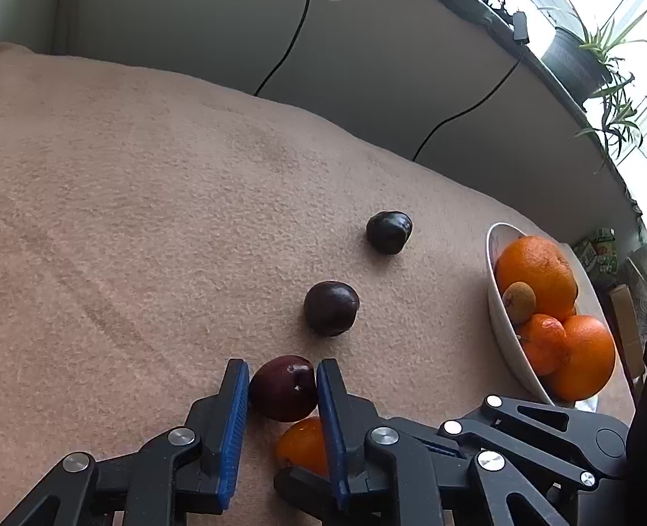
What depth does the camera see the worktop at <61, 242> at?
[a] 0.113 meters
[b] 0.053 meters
a
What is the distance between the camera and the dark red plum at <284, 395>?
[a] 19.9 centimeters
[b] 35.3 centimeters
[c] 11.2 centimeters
c
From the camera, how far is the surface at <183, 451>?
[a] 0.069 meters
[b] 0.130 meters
a
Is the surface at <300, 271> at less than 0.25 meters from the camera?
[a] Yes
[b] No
a
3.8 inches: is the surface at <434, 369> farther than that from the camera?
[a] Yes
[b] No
a
